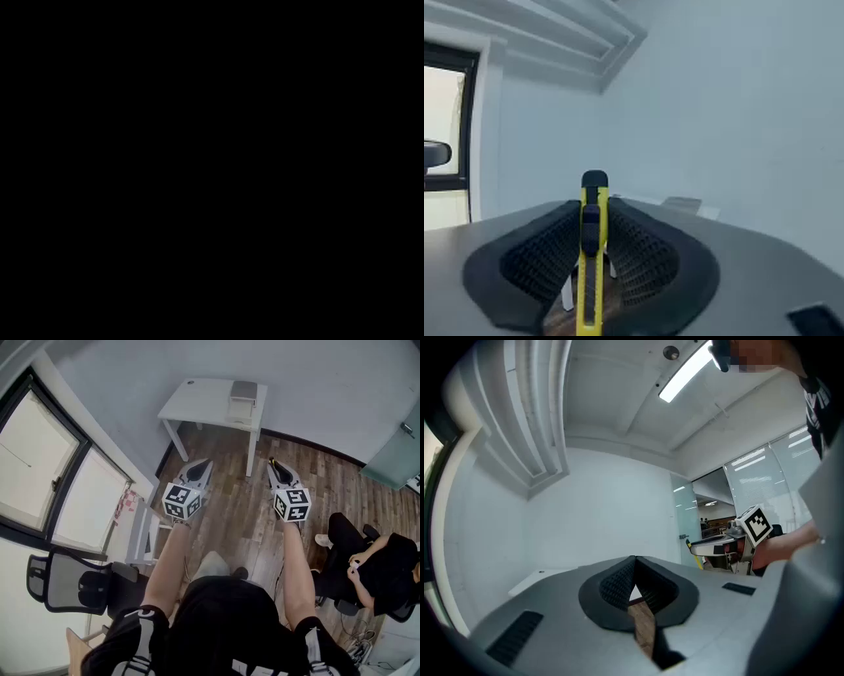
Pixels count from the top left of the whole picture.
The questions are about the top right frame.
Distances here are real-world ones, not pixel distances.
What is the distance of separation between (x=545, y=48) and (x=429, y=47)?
0.80 m

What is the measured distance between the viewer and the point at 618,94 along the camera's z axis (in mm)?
1524

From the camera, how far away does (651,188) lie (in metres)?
1.50

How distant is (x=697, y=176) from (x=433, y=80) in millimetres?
1820

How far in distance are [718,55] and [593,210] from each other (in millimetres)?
1331

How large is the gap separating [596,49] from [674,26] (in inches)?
28.64

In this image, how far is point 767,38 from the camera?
2.929 feet

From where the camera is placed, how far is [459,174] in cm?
95.4

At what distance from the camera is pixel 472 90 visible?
89.6 centimetres

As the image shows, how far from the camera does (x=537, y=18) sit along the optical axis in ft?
2.97

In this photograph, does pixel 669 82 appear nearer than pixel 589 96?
Yes

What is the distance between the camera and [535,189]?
3.949ft

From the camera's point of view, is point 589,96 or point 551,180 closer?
point 551,180

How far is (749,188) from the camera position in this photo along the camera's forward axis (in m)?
1.15

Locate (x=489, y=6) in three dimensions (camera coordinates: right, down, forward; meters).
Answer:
(-0.868, -0.920, 0.669)

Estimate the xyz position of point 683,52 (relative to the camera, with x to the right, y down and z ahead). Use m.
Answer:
(0.378, -0.775, 1.178)
